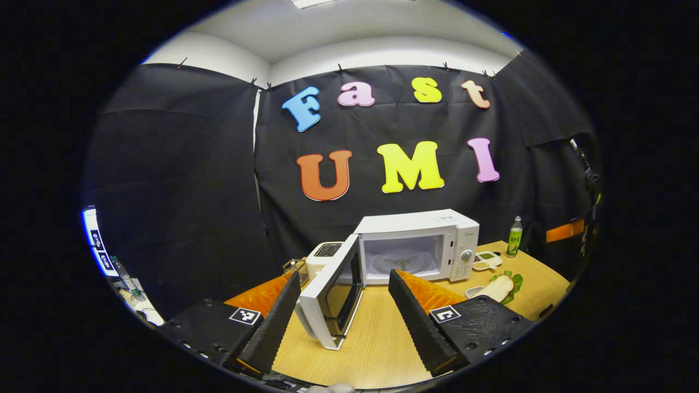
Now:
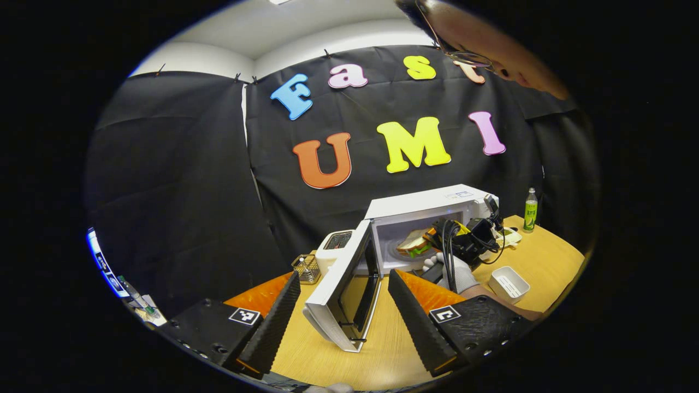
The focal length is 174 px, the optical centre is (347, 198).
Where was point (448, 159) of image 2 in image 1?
[441, 184]
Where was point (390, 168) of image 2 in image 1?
[385, 188]
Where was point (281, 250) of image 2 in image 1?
[273, 254]
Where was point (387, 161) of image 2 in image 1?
[383, 181]
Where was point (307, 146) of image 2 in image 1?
[310, 159]
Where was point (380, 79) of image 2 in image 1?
[387, 100]
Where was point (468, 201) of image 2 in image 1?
[450, 226]
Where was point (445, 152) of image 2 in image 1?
[439, 177]
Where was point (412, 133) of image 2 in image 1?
[409, 156]
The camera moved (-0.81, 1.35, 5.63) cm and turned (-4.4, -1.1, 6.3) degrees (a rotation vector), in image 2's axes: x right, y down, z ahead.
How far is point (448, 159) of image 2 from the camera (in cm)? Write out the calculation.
Same point in image 1: (441, 184)
Lens distortion: too large to triangulate
Depth ≈ 75.8 cm
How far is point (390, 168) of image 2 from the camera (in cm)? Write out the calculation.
Same point in image 1: (385, 188)
Lens distortion: small
With the camera's turn undone = (385, 188) rotated by (4.4, 1.1, -6.3) degrees = (387, 170)
Disparity in x = 387 - 390 = -3 px, too small to triangulate
Depth ≈ 81.8 cm
